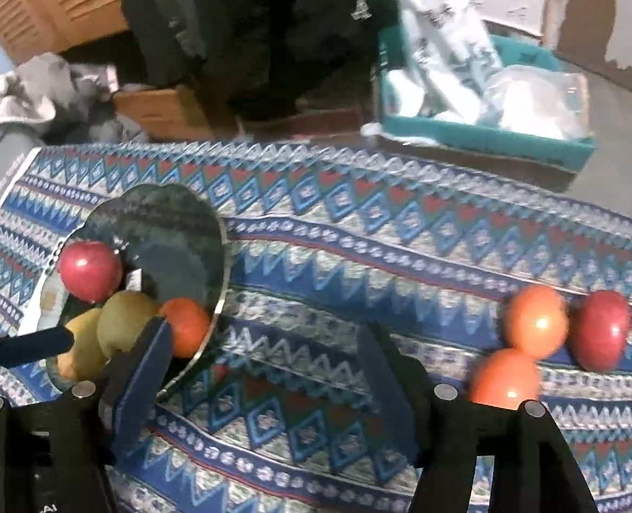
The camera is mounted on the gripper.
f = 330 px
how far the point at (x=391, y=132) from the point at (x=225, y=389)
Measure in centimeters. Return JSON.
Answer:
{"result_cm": 37.3}
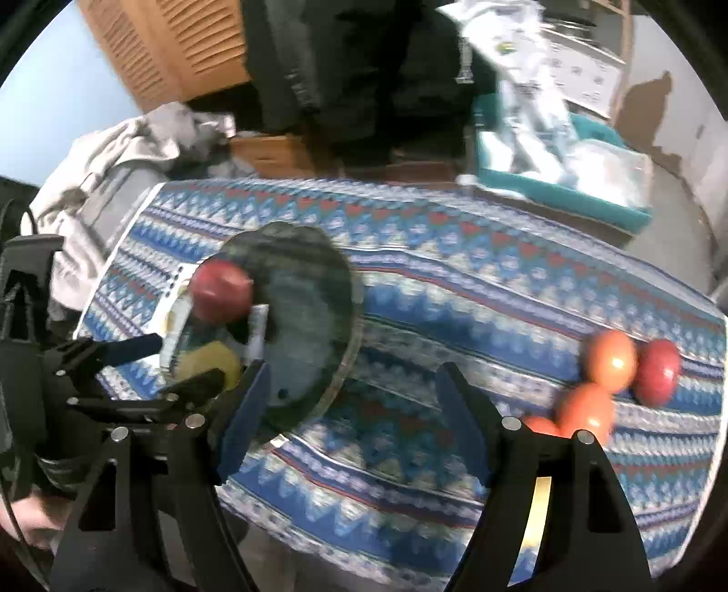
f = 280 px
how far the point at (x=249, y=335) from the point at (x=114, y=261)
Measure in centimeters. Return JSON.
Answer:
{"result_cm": 39.0}
